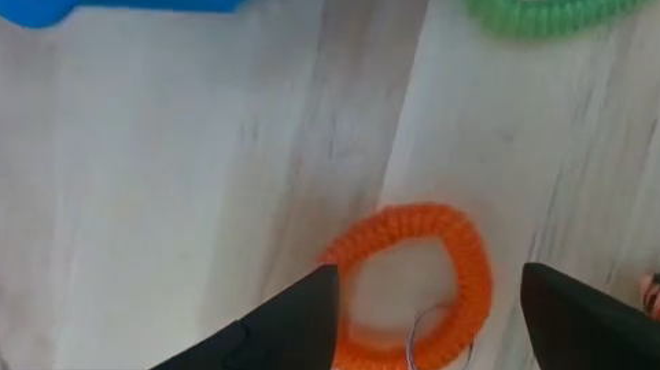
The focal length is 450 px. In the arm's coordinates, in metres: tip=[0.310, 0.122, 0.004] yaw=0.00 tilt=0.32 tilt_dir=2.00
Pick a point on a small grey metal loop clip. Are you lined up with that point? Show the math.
Small grey metal loop clip: pixel (433, 363)
Where the gripper would land: (438, 272)
Gap right in the picture: about -0.002 m
Gap up in the picture: about -0.024 m
Picture right, in the arm's axes = (cos(yaw), sin(yaw)) = (cos(0.00), sin(0.00)) = (1.000, 0.000)
Picture up, in the arm's axes = (-sin(yaw), cos(yaw)) = (0.000, 1.000)
Move = gap right * picture right + gap up * picture up = -0.002 * (1.000, 0.000) + (-0.024) * (0.000, 1.000) = (-0.002, -0.024) m
New position = tip + move = (0.310, 0.122) + (-0.002, -0.024) = (0.308, 0.098) m
Distance to move = sqrt((-0.002)^2 + (-0.024)^2) = 0.024 m
Lined up (within 0.02 m)? 0.024 >= 0.02, so no
